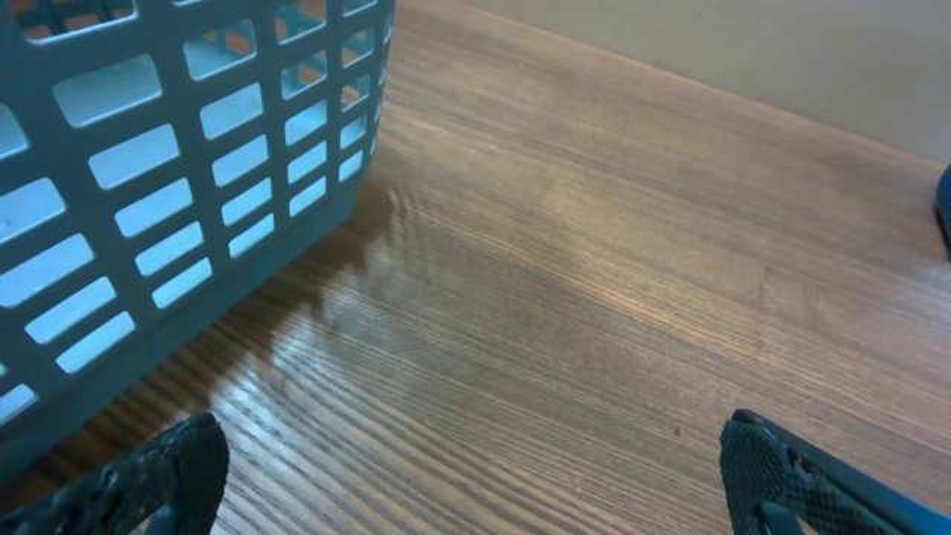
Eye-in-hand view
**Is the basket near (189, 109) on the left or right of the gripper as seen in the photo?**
Confirmed: left.

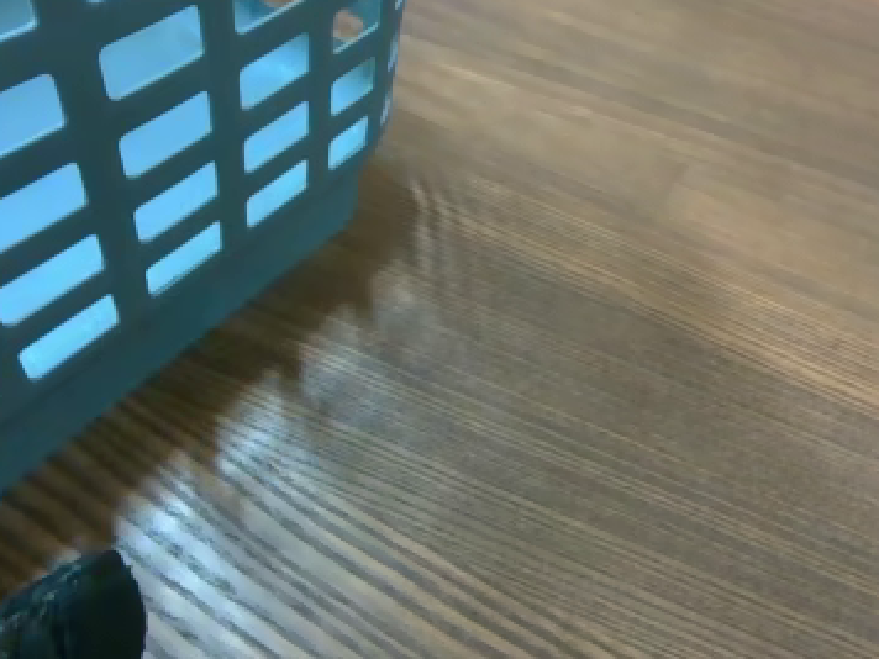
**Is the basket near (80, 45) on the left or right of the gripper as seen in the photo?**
Confirmed: left.

